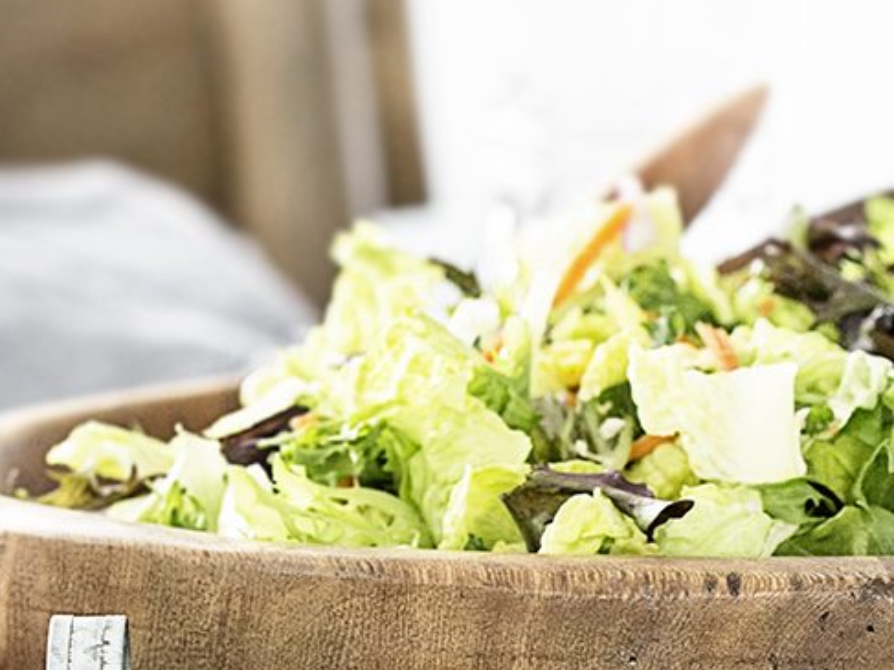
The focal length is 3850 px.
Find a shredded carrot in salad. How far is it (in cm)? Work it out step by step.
Position in the image: (593, 250)
Edges: (551, 305), (630, 202)
Apparent size = sqrt((630 - 551)^2 + (305 - 202)^2) = 130 px
Actual size: about 3.9 cm
Depth = focal length * actual size / apparent size = 3850 * 3.9 / 130 = 115.5 cm
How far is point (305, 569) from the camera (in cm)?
90.5
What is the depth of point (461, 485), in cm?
94.2
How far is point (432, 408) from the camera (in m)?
0.971
